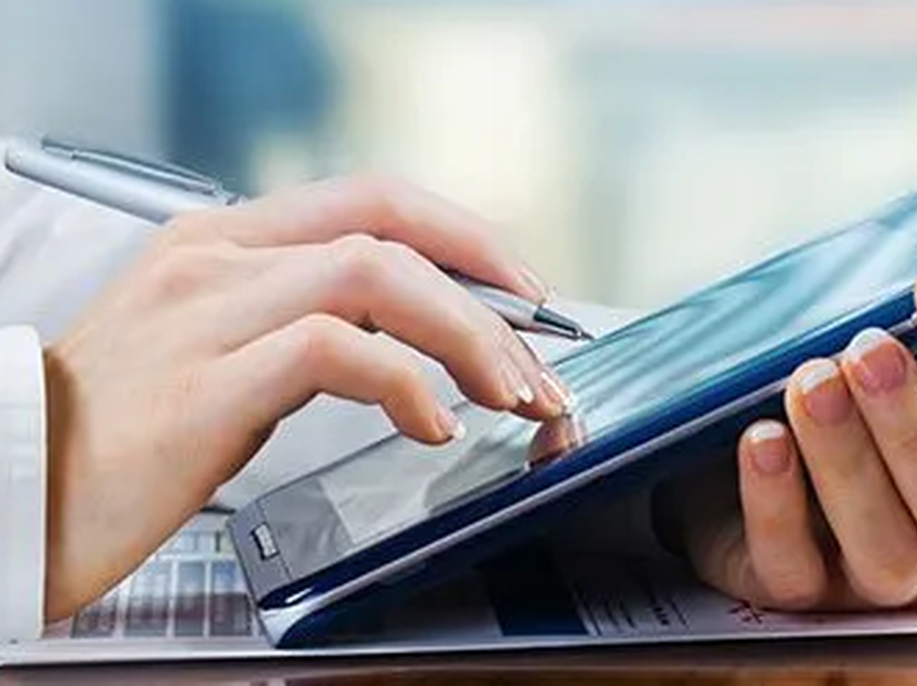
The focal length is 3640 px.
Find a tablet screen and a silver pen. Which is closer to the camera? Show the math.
Tablet screen: pixel (629, 379), depth ≈ 73.8 cm
Silver pen: pixel (198, 195), depth ≈ 83.5 cm
Compare the depths: 73.8 < 83.5
Closer to the camera: tablet screen
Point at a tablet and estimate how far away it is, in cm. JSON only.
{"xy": [623, 412], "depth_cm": 70.2}
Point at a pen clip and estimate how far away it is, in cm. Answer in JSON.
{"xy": [137, 168], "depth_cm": 84.0}
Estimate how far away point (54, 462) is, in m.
0.724
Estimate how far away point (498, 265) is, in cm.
78.4
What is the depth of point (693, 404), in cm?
68.4
